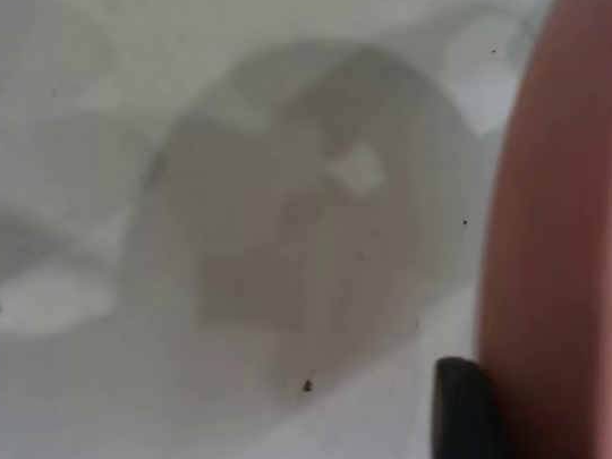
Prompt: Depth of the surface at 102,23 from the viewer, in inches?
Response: ~10.0in.

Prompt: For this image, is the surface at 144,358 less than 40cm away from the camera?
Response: Yes.

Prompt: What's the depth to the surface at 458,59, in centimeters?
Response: ~35.0cm.

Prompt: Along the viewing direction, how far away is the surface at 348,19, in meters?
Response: ~0.314m.

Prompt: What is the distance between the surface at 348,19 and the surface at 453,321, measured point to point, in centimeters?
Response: ~14.9cm.

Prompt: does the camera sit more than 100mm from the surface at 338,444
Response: Yes.

